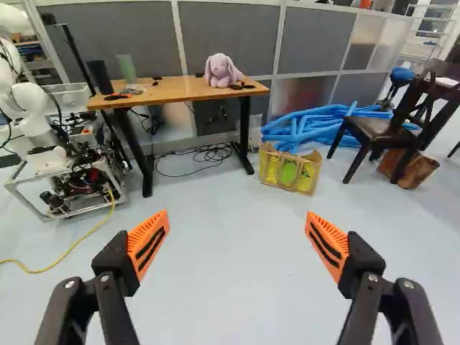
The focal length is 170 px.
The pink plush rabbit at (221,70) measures 21 cm across.
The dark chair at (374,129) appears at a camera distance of 131 cm.
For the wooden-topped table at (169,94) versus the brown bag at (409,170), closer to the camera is the wooden-topped table.
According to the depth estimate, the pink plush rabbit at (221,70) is 109 cm from the camera.
